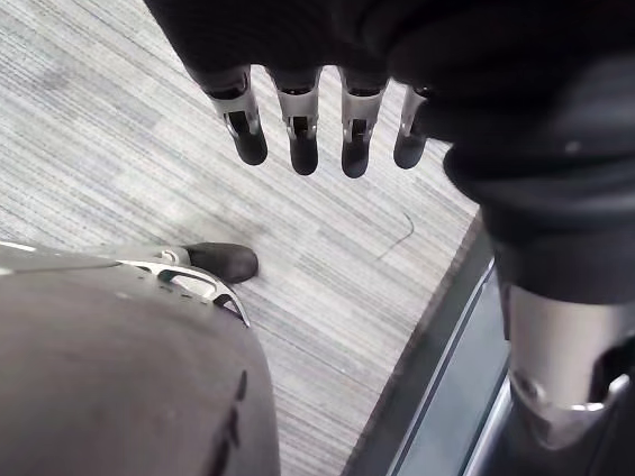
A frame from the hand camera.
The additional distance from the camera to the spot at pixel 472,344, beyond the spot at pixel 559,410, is 40.4 cm.
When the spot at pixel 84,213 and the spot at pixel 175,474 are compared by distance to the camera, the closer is the spot at pixel 175,474.
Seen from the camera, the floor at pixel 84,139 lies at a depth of 54.6 cm.
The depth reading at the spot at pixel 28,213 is 52.4 cm.
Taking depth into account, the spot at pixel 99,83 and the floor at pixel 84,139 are 9.0 cm apart.
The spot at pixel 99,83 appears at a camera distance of 55.6 cm.
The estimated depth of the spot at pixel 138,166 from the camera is 55.5 cm.
